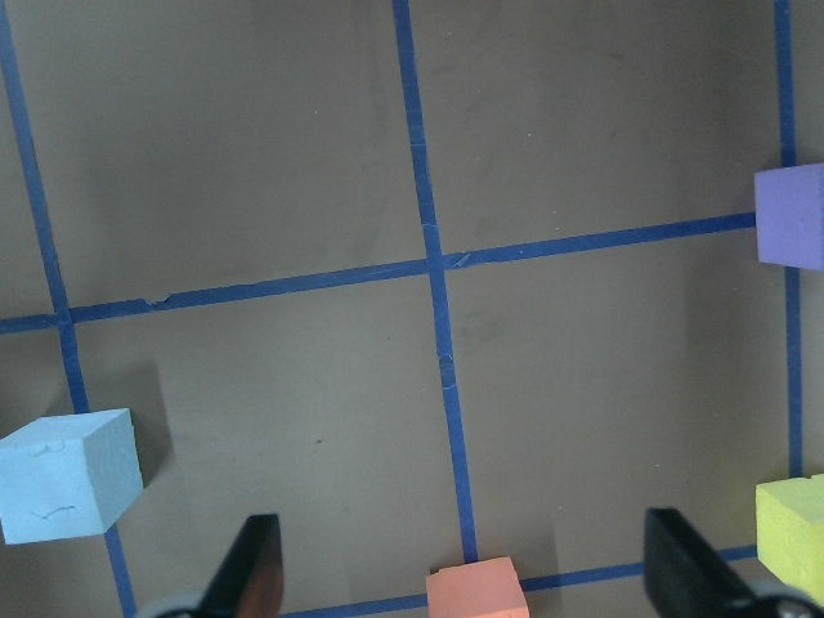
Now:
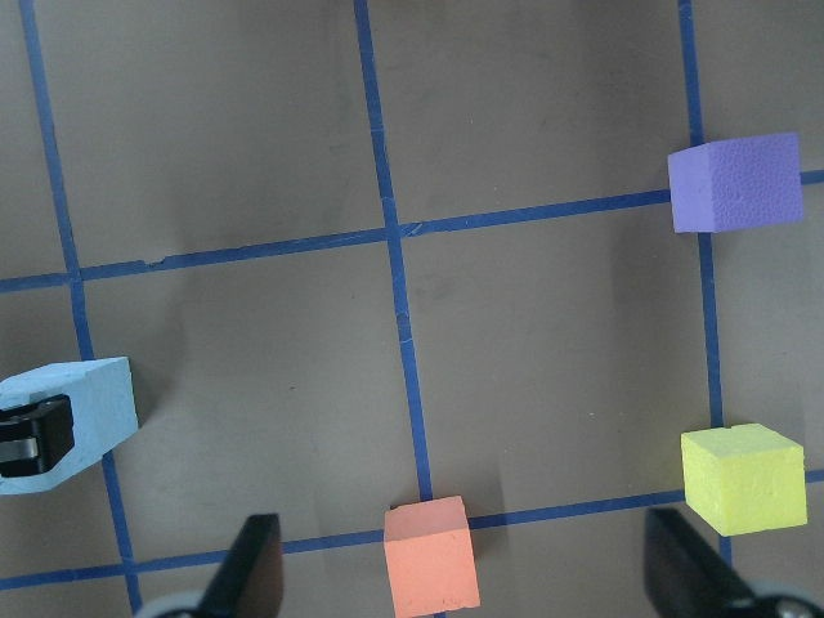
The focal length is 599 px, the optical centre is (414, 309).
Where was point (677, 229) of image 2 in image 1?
[762, 259]
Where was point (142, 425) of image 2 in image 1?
[147, 485]
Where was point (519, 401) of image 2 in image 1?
[577, 452]
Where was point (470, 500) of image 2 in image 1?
[520, 561]
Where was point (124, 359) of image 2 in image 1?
[125, 411]
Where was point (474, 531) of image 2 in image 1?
[525, 594]
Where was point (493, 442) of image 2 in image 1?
[547, 498]
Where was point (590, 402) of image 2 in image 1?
[657, 452]
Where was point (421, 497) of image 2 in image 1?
[466, 559]
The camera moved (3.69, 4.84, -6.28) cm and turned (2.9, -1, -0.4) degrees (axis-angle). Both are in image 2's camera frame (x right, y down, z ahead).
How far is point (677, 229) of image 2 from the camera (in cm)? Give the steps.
Same point in image 1: (762, 259)
Lens distortion: small
Without the rotation = (762, 259) rotated by (-2.9, 1, 0.4) degrees = (775, 292)
Disparity in x = 775 - 677 = 98 px
Pixels from centre = 775 - 414 = 361 px
Depth = (focal length · move right - pixels from centre · move ahead) / disparity = (599 · 3.69 - 361 · (-6.28)) / 98 = (2210.31 - (-2267.08)) / 98 = 4477.39 / 98 = 45.7 cm
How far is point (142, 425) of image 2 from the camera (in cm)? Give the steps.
Same point in image 1: (147, 485)
Lens distortion: small
Without the rotation = (147, 485) rotated by (-2.9, 1, 0.4) degrees = (154, 515)
Disparity in y = 515 - 425 = 90 px
Pixels from centre = 515 - 309 = 206 px
Depth = (focal length · move down - pixels from centre · move ahead) / disparity = (599 · 4.84 - 206 · (-6.28)) / 90 = (2899.16 - (-1293.68)) / 90 = 4192.84 / 90 = 46.6 cm
